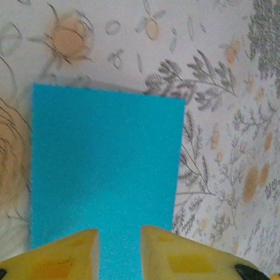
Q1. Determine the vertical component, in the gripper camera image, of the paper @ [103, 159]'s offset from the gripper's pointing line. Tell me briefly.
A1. Jog 19 mm up.

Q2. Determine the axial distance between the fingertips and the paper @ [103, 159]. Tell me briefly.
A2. 28 mm along the approach axis.

